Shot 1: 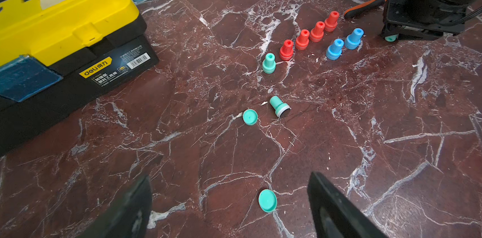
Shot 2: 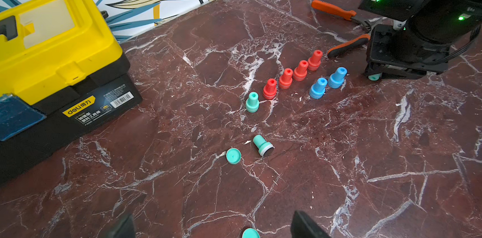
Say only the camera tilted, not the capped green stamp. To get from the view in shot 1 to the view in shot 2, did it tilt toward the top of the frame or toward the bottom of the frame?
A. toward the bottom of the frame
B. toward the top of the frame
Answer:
B. toward the top of the frame
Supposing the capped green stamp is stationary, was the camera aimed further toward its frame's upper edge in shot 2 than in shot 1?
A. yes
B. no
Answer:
A. yes
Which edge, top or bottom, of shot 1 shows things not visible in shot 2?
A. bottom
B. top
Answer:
A. bottom
